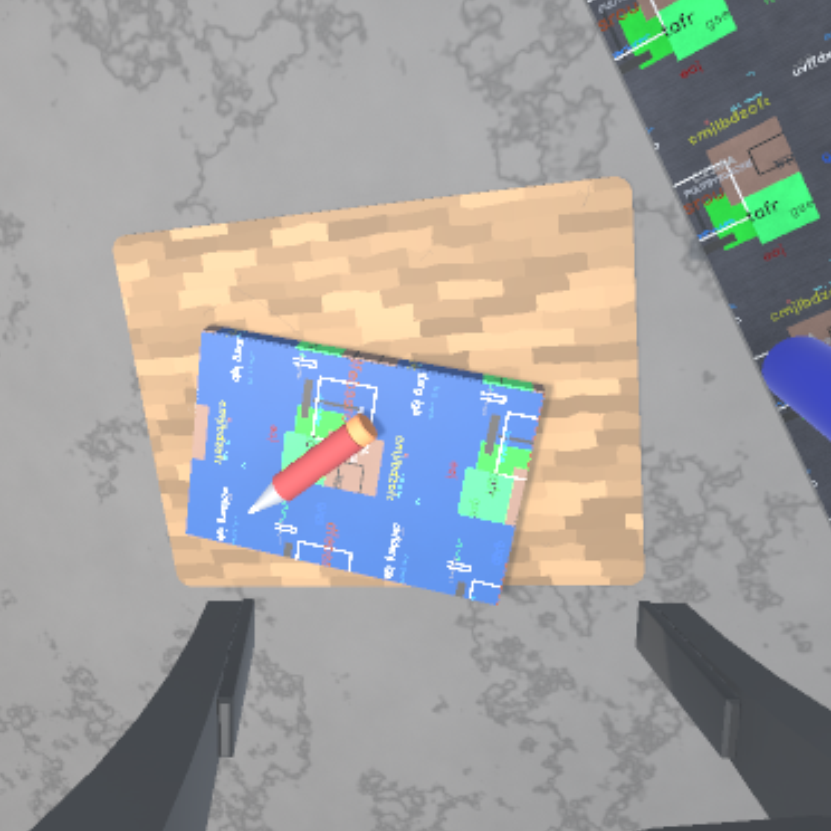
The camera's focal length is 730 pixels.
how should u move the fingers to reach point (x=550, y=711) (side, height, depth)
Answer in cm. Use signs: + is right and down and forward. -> (+12.8, +24.2, +33.5)
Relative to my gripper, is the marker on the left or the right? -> left
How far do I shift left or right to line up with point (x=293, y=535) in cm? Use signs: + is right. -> -4.3
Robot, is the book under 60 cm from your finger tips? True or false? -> True.
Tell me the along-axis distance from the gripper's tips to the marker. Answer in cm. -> 30.8
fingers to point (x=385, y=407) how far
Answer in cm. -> 31.7
